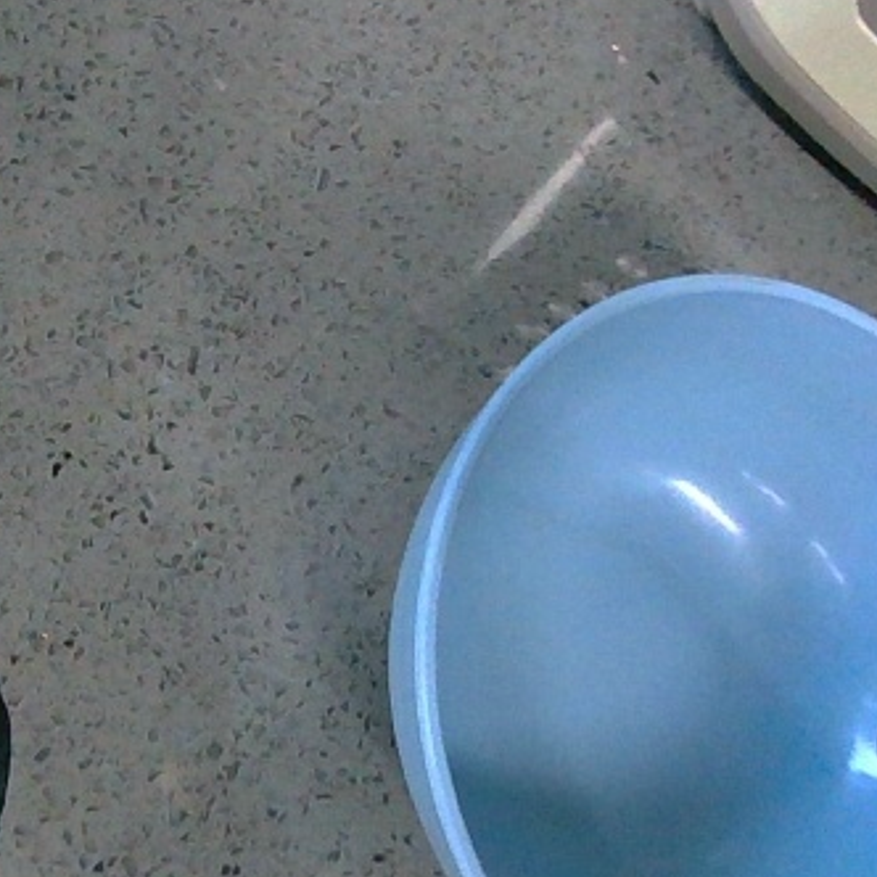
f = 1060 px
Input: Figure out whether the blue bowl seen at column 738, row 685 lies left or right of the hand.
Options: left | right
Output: right
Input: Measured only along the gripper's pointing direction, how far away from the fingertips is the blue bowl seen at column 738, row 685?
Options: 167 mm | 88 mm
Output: 88 mm
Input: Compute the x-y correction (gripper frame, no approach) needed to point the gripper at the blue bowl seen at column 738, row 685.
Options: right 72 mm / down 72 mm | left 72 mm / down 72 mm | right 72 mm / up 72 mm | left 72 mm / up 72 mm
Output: right 72 mm / down 72 mm
